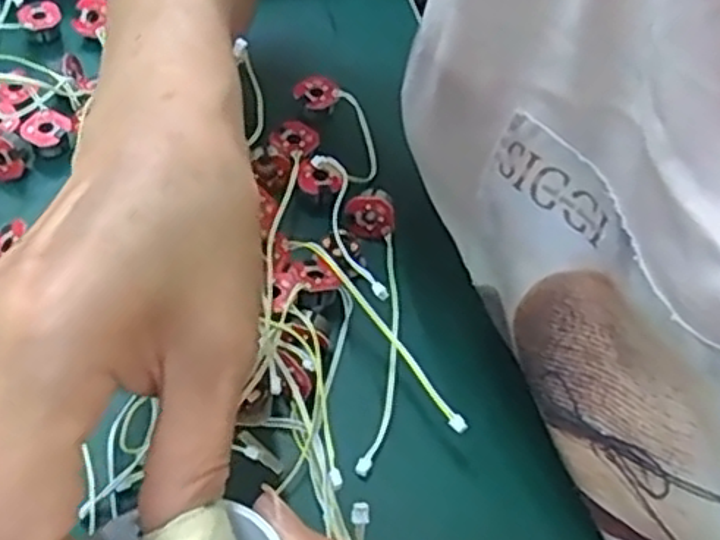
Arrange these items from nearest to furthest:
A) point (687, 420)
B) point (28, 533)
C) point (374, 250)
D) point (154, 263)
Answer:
point (28, 533)
point (154, 263)
point (687, 420)
point (374, 250)

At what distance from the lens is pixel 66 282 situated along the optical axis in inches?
6.00

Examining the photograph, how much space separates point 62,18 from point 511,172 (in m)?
0.263

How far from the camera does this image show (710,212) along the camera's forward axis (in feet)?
0.576

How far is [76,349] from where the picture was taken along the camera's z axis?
14.7cm

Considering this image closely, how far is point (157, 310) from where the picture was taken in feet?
0.533

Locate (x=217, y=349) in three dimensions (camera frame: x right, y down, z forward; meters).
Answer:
(-0.030, 0.017, 0.173)

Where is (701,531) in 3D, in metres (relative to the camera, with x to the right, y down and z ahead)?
(0.085, 0.066, 0.216)

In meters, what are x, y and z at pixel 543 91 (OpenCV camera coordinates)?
(0.049, -0.048, 0.224)

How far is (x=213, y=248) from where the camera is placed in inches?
7.03

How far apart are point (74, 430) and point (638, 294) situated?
0.137m

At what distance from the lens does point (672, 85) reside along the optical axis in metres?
0.179

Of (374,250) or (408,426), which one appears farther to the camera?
(374,250)

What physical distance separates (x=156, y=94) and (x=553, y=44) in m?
0.103

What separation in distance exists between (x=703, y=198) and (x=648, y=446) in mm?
80

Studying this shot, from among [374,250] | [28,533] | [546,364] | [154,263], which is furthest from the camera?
[374,250]

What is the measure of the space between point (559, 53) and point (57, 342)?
14.5cm

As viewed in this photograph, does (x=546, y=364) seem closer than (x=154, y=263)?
No

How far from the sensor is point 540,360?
250 millimetres

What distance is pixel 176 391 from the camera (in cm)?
16.9

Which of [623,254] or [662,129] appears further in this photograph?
[623,254]

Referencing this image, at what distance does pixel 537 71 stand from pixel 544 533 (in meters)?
0.146

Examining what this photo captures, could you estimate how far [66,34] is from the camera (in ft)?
1.287
